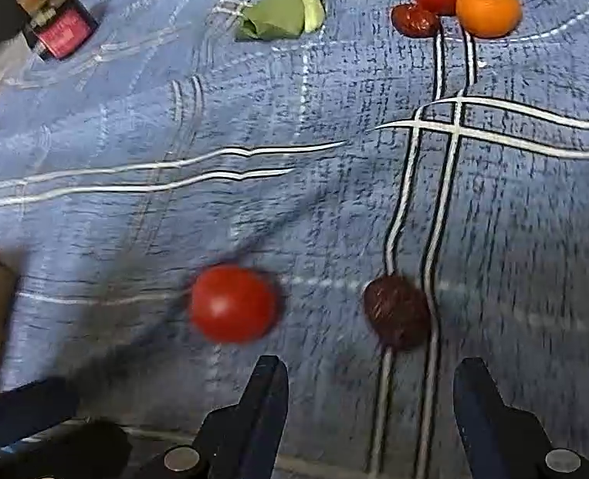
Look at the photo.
Prompt: Find the distance between point x=184, y=463 and the camera. Measure in millimeters. No need to be exact.
Response: 78 millimeters

Prompt: Tell which is farther away: point x=84, y=36 or point x=512, y=215.
Response: Point x=84, y=36

Prompt: Which is nearer to the camera, would you say: point x=466, y=114 or point x=550, y=256?
Response: Point x=550, y=256

Prompt: Tell me the distance from the viewpoint to point x=344, y=265. Measure in millimeters. No need to be exact.
Response: 182 millimeters

